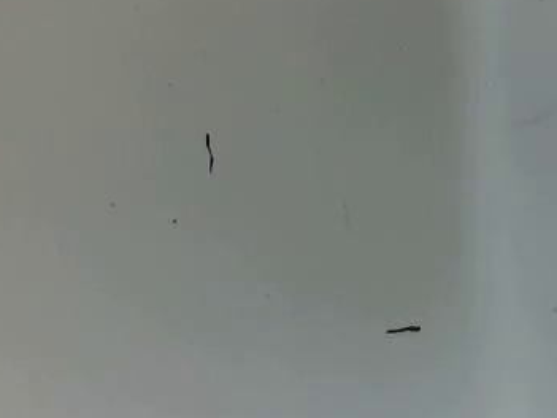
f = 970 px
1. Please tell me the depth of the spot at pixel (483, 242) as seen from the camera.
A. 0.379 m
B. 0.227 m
A. 0.379 m
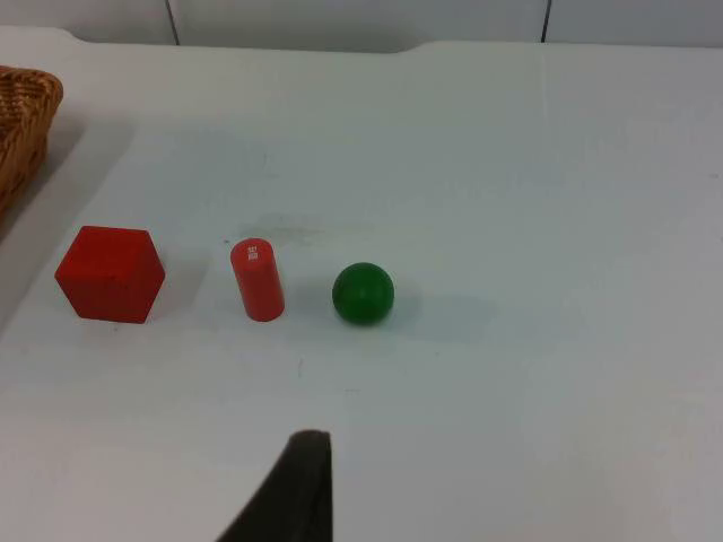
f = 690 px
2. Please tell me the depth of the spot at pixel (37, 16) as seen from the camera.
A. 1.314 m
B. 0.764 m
B. 0.764 m
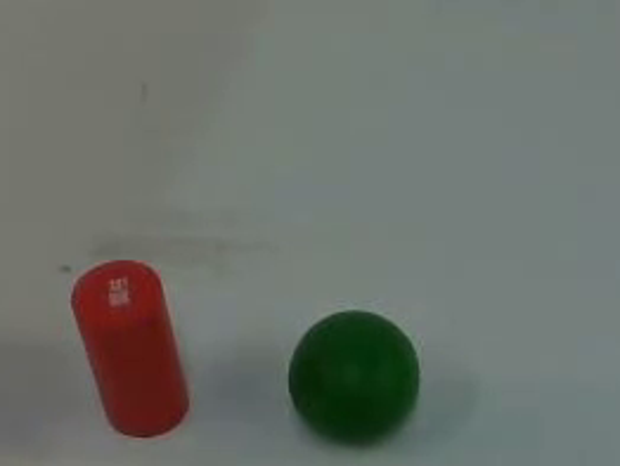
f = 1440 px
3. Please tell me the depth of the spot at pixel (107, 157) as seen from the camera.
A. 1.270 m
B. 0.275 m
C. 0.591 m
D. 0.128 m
C. 0.591 m
